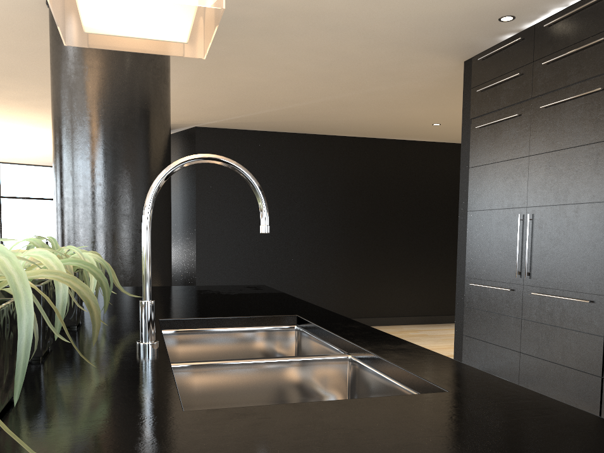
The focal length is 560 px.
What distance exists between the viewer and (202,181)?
7.49 meters

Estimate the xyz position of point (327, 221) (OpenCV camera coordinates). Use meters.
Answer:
(0.37, -0.07, 7.98)

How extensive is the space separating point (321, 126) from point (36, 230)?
7.45 m

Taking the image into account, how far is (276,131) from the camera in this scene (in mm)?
7790

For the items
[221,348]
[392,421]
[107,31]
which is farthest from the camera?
[107,31]

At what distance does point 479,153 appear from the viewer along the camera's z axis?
4389 mm

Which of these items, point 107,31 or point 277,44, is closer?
point 107,31

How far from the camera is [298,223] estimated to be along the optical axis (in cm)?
786

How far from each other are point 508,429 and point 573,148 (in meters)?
3.16

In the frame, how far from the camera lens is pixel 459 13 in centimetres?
372

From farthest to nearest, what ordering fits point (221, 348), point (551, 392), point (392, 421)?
point (551, 392), point (221, 348), point (392, 421)

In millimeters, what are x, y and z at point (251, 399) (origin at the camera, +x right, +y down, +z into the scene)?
(-114, 388, 1223)

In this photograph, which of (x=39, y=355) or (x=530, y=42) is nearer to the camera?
(x=39, y=355)

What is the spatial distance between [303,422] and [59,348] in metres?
0.69

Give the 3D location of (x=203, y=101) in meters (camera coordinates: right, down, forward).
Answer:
(-1.06, -1.33, 6.12)

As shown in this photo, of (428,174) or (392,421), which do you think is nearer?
(392,421)

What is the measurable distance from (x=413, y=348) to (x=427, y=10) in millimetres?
2981

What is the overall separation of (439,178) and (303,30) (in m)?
4.96

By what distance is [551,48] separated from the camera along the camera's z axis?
369 centimetres

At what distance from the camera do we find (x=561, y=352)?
3.44 meters

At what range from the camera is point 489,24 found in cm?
391

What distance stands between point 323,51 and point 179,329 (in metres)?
3.33

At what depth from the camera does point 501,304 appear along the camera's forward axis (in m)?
4.03
